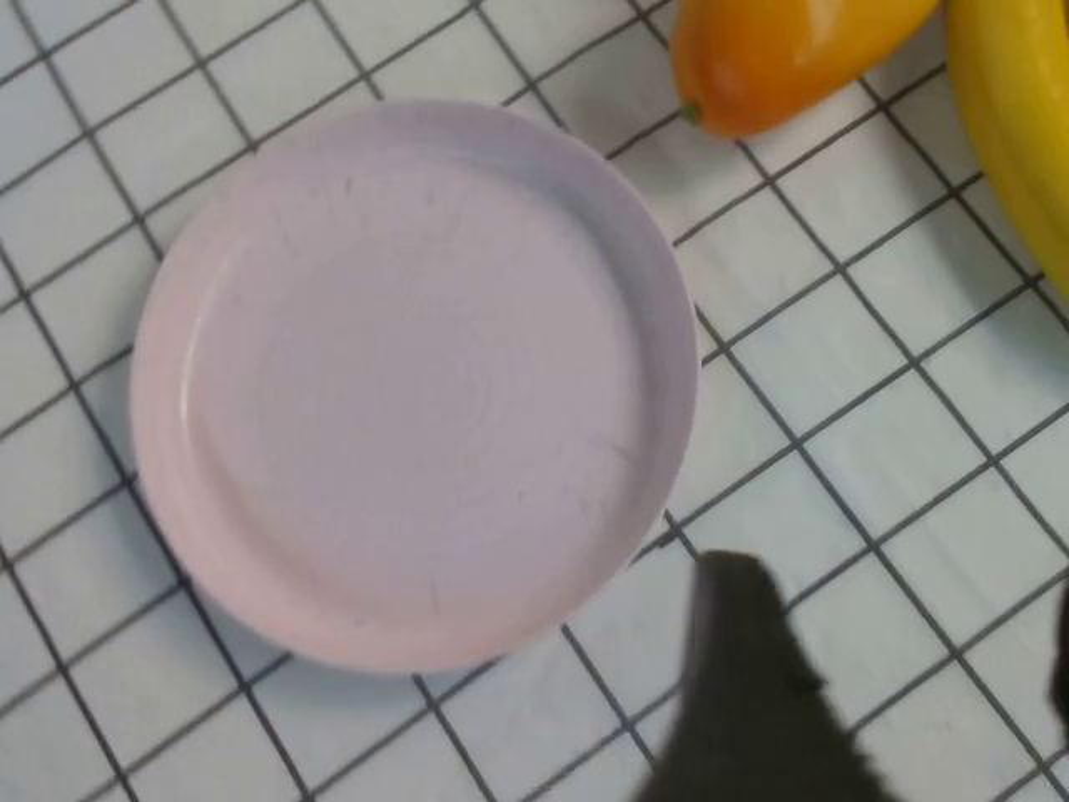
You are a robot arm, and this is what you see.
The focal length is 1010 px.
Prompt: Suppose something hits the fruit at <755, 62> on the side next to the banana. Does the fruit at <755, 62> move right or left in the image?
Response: Left

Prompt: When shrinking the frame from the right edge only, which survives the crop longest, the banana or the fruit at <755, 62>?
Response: The fruit

